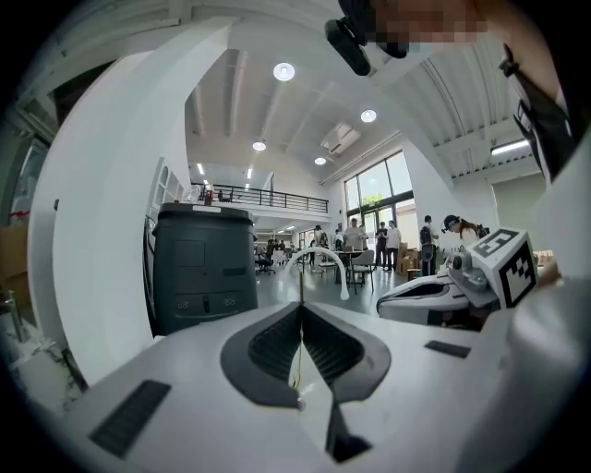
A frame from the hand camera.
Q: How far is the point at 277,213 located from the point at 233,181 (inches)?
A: around 92.1 inches
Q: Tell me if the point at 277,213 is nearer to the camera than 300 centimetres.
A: no
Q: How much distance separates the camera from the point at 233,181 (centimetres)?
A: around 528.7 centimetres
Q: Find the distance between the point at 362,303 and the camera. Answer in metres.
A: around 1.883 metres
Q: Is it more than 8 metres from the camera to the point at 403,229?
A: no
